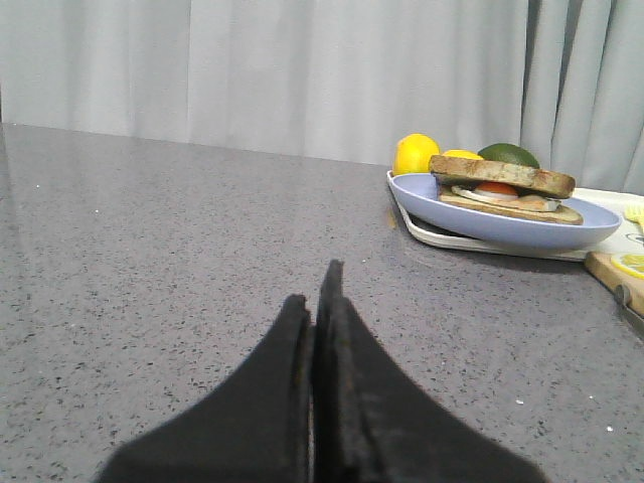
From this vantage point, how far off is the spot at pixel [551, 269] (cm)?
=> Depth: 44.7 cm.
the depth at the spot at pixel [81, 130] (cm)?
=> It's roughly 78.1 cm from the lens.
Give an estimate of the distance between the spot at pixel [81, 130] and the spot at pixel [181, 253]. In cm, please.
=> My estimate is 49.6 cm.
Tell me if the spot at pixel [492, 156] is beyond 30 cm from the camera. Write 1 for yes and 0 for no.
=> 1
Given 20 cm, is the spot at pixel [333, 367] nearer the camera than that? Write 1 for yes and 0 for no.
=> 1
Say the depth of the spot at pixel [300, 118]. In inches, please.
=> Depth: 30.2 in.
